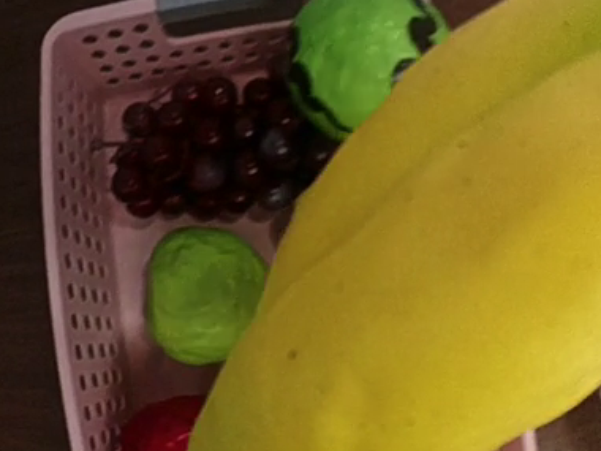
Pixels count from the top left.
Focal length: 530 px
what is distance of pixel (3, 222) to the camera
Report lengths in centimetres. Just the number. 31.4
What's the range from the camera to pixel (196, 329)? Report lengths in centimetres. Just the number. 24.6
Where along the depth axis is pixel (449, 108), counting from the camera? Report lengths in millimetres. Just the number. 53
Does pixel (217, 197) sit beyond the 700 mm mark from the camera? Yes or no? no
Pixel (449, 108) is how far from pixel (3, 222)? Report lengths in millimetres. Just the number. 335
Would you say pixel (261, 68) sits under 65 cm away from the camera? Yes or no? yes
